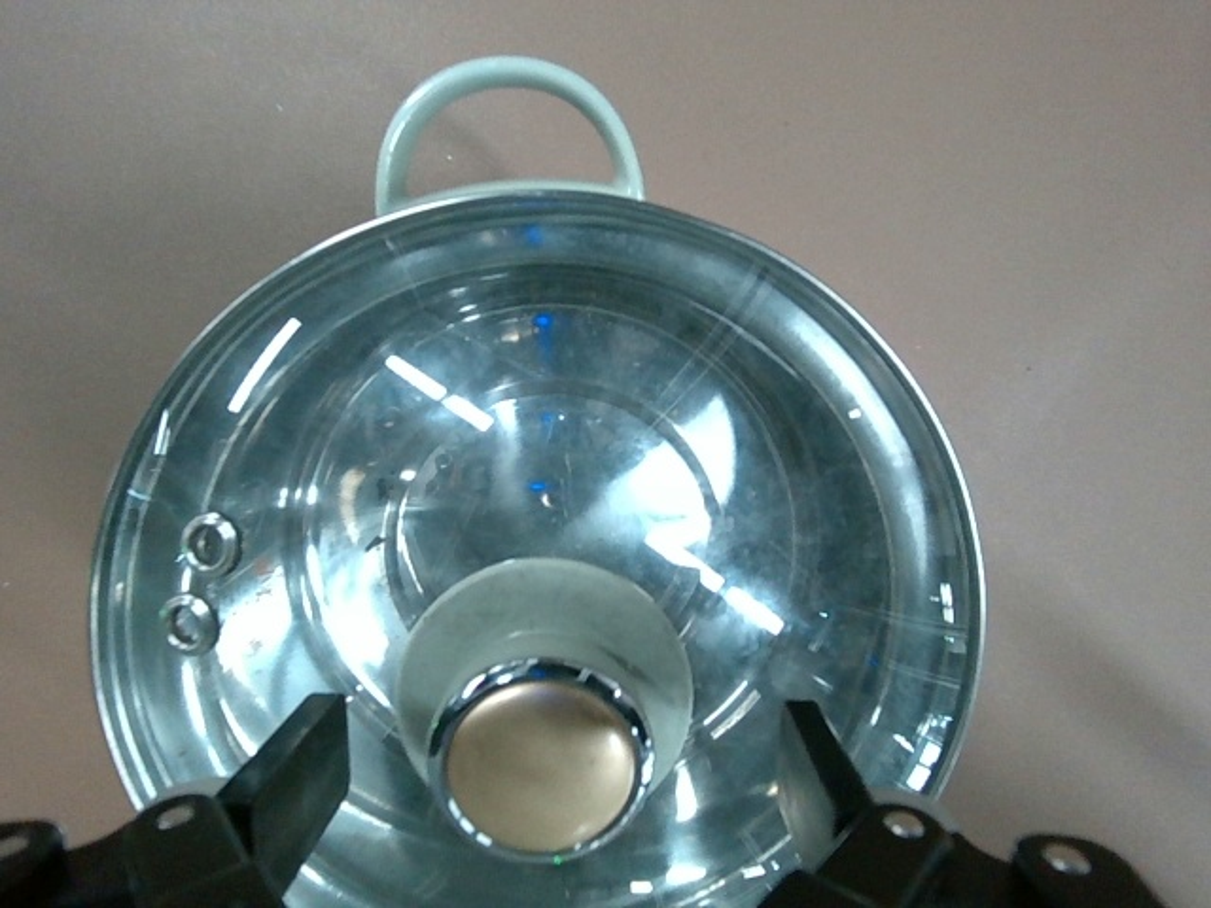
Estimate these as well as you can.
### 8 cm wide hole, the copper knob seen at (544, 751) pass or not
Yep.

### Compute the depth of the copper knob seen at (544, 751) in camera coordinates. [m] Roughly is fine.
About 0.14 m.

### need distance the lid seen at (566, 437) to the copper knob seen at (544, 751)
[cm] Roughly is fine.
About 8 cm.

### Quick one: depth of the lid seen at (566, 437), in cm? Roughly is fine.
About 19 cm.

